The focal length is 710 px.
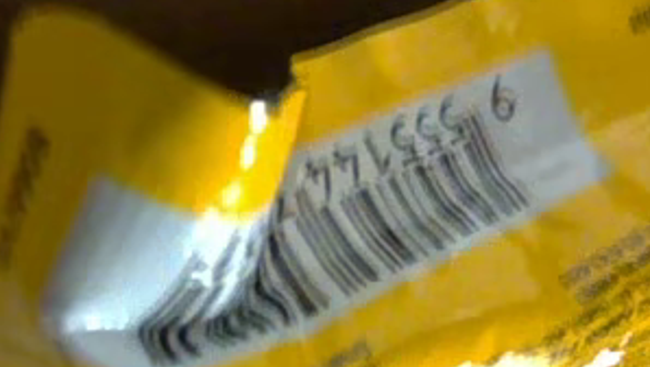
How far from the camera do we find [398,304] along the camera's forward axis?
0.081 metres

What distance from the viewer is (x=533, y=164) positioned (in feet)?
0.290

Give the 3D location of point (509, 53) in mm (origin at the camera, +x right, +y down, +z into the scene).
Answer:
(21, -15, 87)

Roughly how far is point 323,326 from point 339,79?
27 millimetres

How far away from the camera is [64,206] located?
64 mm

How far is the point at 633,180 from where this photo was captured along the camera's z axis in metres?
0.092

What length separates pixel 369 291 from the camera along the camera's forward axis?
0.263 feet

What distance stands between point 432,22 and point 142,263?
0.042 metres

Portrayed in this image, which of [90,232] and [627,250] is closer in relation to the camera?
[90,232]

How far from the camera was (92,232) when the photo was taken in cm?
6.6

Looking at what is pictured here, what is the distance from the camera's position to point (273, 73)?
0.077m

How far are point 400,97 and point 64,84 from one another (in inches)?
1.46

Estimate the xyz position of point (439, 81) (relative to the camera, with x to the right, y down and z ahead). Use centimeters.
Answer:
(1.2, -1.1, 8.4)

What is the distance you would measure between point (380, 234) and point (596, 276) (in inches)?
1.09

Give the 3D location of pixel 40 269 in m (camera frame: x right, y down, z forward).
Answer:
(-0.028, 0.008, 0.065)

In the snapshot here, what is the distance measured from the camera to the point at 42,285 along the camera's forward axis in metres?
0.066

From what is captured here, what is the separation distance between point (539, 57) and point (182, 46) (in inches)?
1.71

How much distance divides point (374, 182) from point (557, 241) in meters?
0.024

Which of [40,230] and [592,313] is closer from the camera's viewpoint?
[40,230]

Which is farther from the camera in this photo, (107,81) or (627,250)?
(627,250)

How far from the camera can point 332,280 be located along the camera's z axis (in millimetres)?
79
